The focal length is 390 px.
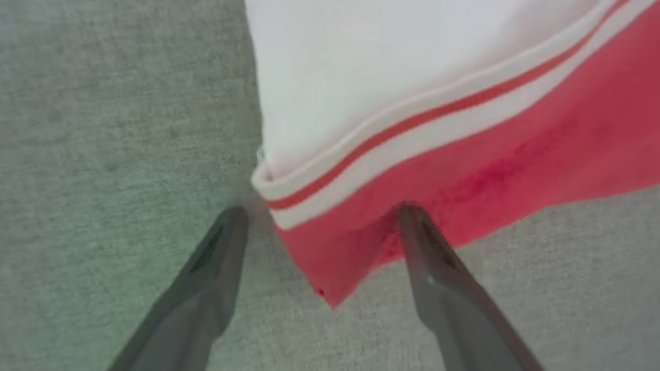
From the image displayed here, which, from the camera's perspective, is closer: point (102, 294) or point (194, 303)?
point (194, 303)

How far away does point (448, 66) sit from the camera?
0.283 ft

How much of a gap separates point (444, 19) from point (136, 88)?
0.072 meters

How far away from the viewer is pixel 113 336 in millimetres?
105

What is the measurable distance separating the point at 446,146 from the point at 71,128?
0.091 m

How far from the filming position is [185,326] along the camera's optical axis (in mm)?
70

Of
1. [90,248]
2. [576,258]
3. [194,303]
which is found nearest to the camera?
[194,303]

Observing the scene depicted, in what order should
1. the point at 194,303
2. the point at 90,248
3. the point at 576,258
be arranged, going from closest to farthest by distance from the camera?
the point at 194,303 → the point at 90,248 → the point at 576,258

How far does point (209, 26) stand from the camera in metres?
0.083

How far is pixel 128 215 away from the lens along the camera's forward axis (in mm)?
94

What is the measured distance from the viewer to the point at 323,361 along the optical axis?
122 millimetres

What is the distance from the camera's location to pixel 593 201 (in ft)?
0.396

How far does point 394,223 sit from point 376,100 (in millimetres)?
36

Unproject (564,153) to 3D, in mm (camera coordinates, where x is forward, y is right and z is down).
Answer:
(107, 67, -9)

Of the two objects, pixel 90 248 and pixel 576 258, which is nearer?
pixel 90 248

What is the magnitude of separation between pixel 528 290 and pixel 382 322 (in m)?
0.050

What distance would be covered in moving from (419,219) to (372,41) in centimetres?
4.4

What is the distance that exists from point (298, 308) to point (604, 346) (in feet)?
0.378

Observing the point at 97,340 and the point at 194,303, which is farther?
the point at 97,340

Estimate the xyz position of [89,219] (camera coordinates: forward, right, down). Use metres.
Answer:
(0.093, -0.059, 0.008)

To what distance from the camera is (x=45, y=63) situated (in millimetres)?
82

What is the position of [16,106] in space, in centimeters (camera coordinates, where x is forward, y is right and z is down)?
(8.4, -7.3, -1.8)

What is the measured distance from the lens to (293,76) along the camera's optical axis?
8.4 centimetres
